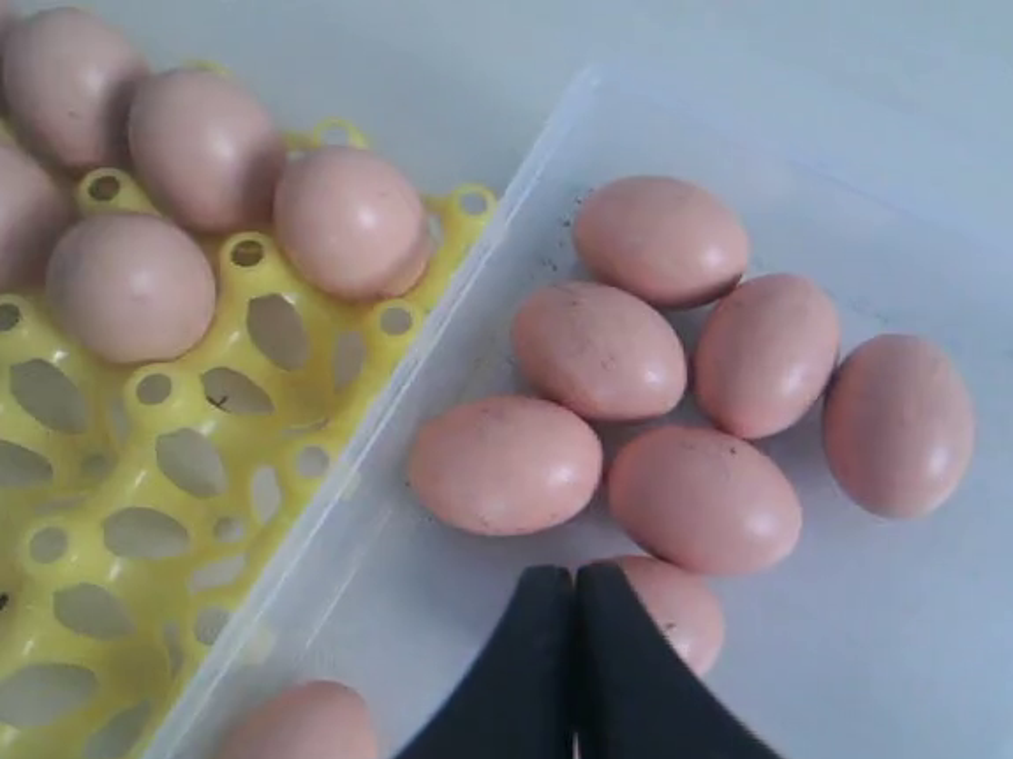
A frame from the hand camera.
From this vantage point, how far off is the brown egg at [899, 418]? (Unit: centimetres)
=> 25.0cm.
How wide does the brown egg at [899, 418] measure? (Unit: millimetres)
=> 43mm.
